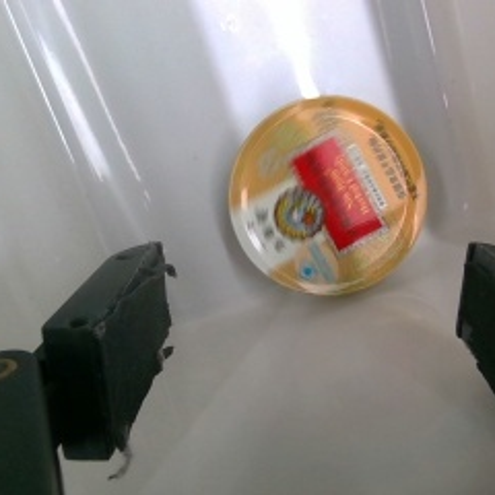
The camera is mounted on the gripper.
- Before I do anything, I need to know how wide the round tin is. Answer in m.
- Measured across, the round tin comes to 0.071 metres.
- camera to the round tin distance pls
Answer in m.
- In camera coordinates, the round tin has a depth of 0.160 metres.
